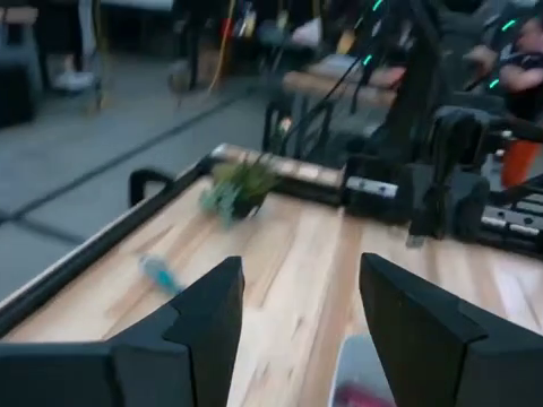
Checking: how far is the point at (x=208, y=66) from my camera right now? around 420.2 centimetres
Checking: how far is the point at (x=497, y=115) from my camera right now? around 34.8 centimetres
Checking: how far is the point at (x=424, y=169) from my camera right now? around 33.9 centimetres
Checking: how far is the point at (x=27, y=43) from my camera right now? around 307.4 centimetres
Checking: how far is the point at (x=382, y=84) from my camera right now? around 186.1 centimetres
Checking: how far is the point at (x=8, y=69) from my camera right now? around 268.5 centimetres
